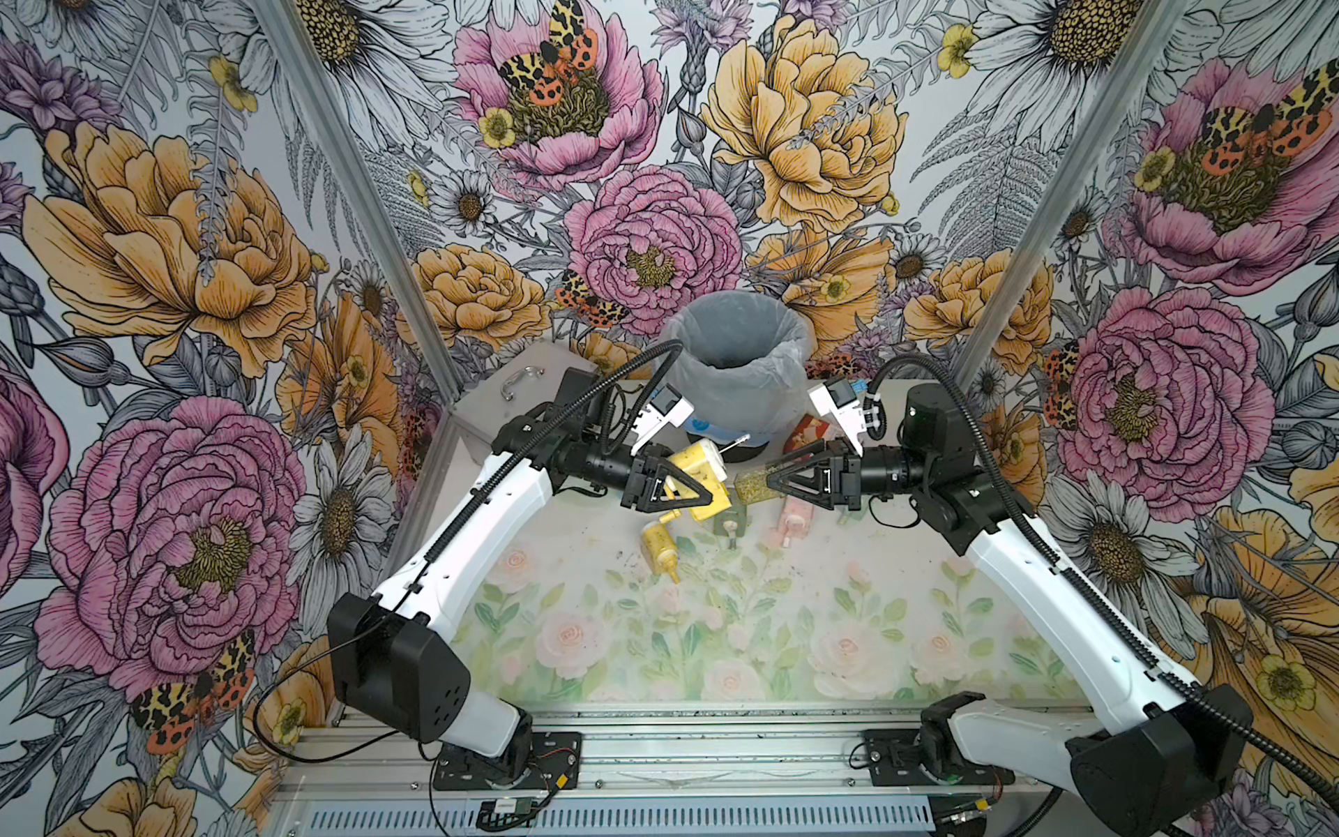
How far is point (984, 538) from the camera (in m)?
0.51
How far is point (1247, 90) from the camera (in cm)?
63.4
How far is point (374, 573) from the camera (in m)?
0.98
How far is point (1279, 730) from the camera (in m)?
0.60
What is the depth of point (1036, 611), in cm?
47.6
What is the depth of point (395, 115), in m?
0.84
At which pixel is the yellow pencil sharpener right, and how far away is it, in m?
(660, 549), 0.883 m
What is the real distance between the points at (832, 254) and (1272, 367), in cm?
63.2
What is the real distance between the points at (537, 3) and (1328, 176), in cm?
95.7
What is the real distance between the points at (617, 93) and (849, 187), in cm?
41.8
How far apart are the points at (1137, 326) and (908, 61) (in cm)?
52.2
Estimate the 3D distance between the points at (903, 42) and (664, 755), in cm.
109.3
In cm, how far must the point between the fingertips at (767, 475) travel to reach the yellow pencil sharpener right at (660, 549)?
31.3
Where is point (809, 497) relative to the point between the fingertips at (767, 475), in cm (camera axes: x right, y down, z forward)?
4.2, 2.2, -3.9
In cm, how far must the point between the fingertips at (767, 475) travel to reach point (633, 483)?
16.3
